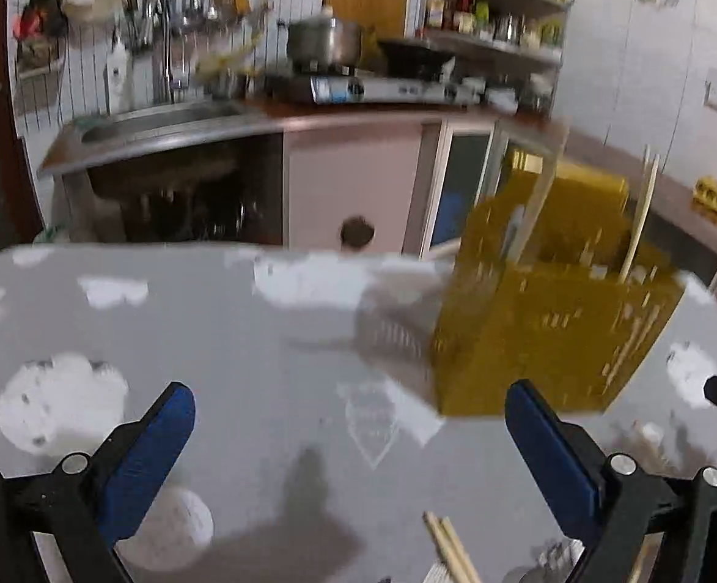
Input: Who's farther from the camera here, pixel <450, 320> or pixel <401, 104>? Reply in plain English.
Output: Pixel <401, 104> is further away.
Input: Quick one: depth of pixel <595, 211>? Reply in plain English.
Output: The depth is 0.23 meters.
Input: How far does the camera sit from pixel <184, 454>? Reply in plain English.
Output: 0.20 meters or so.
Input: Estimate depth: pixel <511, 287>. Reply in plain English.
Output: The camera is 0.18 meters from pixel <511, 287>.
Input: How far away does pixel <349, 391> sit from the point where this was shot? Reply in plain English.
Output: I'd say 0.26 meters.
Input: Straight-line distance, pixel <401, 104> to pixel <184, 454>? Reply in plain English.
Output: 1.19 meters or so.
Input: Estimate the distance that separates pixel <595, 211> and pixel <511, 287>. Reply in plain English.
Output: roughly 0.12 meters
